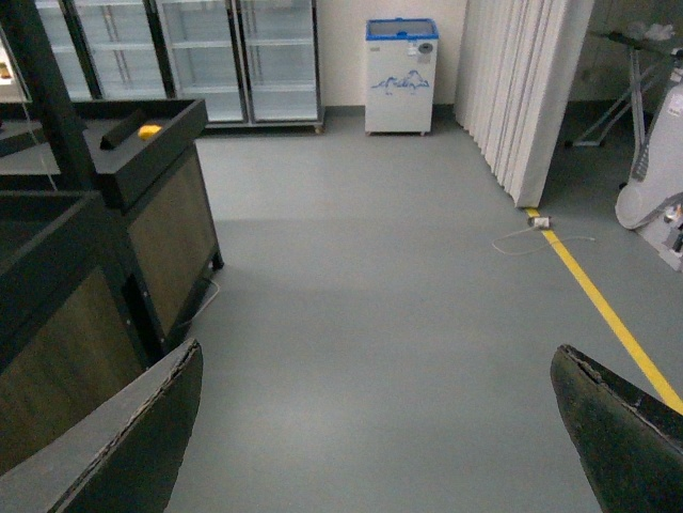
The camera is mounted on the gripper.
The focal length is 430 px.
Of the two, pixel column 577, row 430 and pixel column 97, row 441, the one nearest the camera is pixel column 97, row 441.
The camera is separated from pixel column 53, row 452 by 6.5 cm.
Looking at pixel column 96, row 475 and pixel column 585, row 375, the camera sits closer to pixel column 96, row 475.
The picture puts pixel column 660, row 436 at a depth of 7.0 cm.
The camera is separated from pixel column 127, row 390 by 7.7 cm.
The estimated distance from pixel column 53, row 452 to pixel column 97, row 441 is 0.6 cm.
